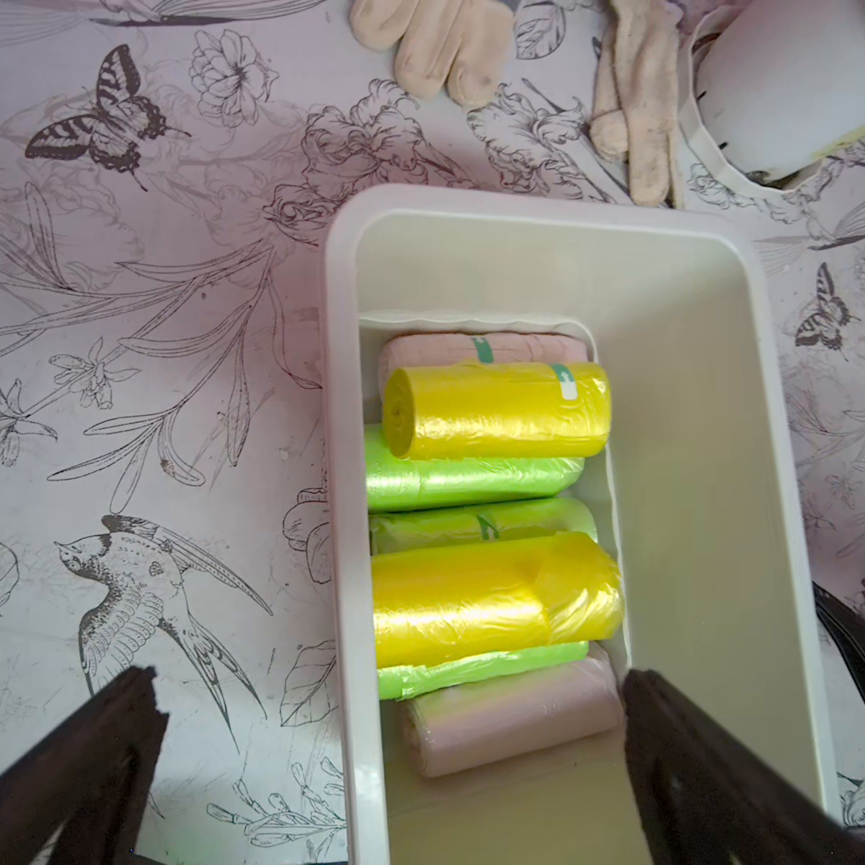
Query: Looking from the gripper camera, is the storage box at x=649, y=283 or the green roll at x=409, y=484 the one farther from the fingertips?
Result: storage box
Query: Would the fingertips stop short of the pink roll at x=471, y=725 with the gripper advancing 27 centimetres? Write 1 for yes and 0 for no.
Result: 0
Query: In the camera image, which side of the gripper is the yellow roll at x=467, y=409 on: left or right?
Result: right
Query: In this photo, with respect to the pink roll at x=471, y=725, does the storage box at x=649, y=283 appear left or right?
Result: right
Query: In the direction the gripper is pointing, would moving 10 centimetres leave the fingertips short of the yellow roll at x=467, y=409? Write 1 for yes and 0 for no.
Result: 1
